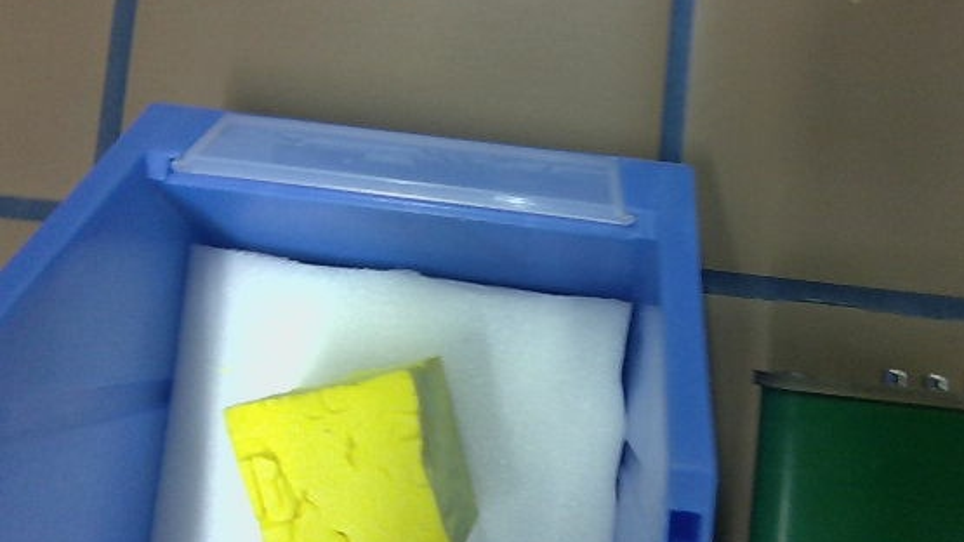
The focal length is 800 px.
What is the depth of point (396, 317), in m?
0.307
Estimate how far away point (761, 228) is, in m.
0.340
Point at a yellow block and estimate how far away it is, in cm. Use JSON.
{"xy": [355, 480], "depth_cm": 25.0}
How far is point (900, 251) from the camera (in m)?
0.339
